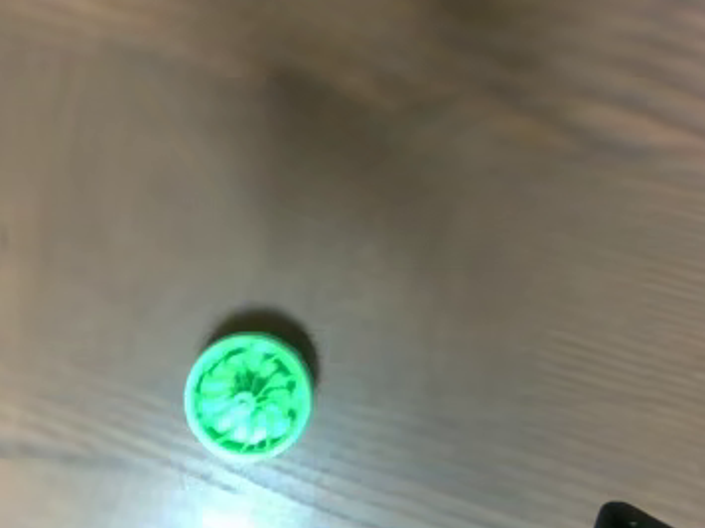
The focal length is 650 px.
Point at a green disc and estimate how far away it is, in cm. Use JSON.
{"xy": [251, 376], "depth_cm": 26.2}
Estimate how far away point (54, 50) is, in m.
0.291
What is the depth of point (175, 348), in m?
0.289
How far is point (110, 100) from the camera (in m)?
0.289
